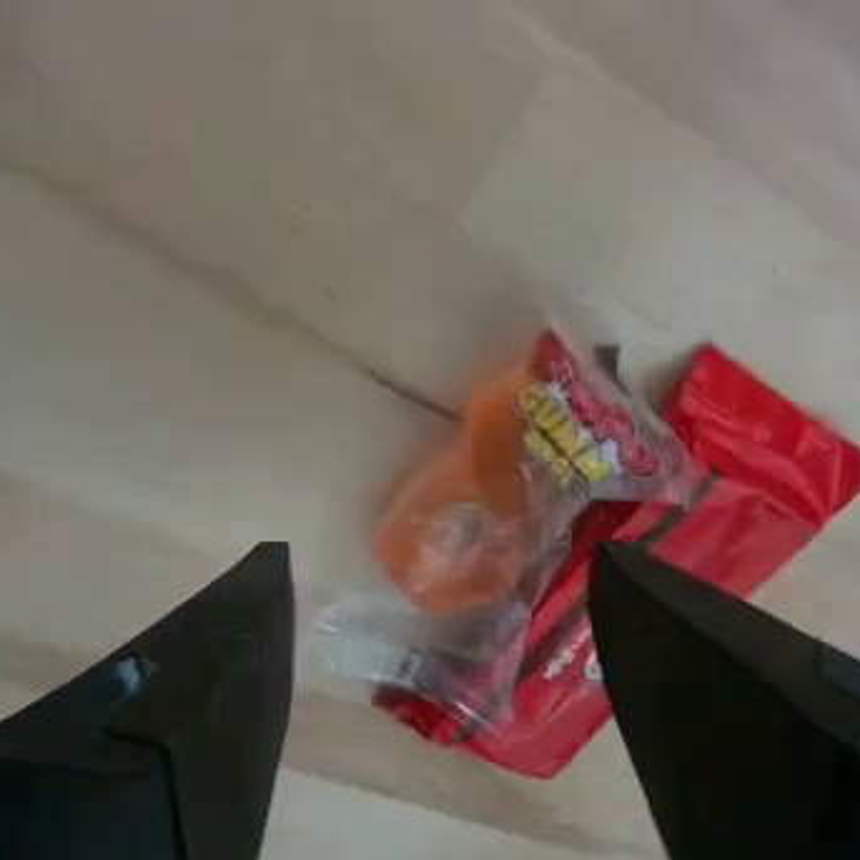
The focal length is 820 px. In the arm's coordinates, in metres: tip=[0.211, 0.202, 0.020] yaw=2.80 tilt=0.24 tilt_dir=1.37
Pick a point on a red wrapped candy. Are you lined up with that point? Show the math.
Red wrapped candy: at (763, 470)
Where the gripper would land: (449, 480)
Gap right in the image ≈ 0.047 m
Gap up in the image ≈ 0.004 m
Image right, in the arm's axes = (cos(yaw), sin(yaw)) = (cos(2.80), sin(2.80)) = (-0.942, 0.335)
Image up, in the arm's axes = (-sin(yaw), cos(yaw)) = (-0.335, -0.942)
Move = gap right · image right + gap up · image up = 0.047 · (-0.942, 0.335) + 0.004 · (-0.335, -0.942) = (-0.046, 0.012) m
New position = tip + move = (0.211, 0.202) + (-0.046, 0.012) = (0.165, 0.214) m
Distance to move = √((-0.046)² + 0.012²) = 0.048 m
Lined up (within 0.02 m)? 0.048 ≥ 0.02, so no
